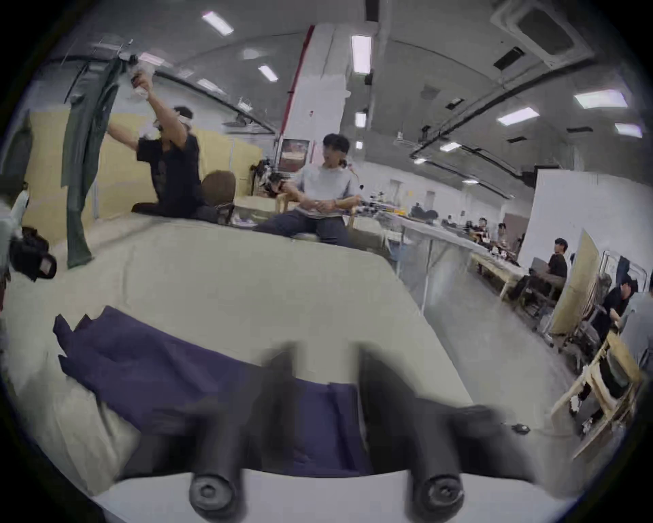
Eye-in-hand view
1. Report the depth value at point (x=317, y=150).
~356.4 cm
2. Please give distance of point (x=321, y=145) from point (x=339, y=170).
~271.9 cm
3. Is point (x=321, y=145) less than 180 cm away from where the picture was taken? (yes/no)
no
